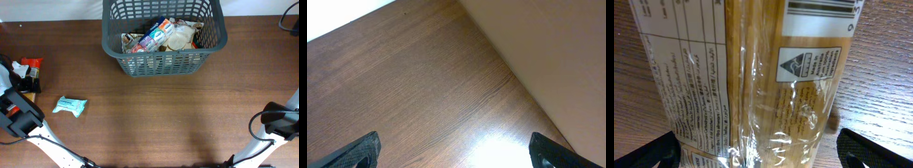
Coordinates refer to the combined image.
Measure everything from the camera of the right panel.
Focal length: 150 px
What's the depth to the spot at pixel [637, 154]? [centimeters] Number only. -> 6.3
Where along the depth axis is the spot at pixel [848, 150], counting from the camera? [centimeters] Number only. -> 8.2
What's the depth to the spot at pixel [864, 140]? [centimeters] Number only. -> 7.6
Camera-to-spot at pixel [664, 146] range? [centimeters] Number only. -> 7.3
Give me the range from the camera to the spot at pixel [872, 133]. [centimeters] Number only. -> 10.1
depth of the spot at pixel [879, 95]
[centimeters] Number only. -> 8.9
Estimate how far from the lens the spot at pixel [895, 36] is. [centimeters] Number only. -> 7.5
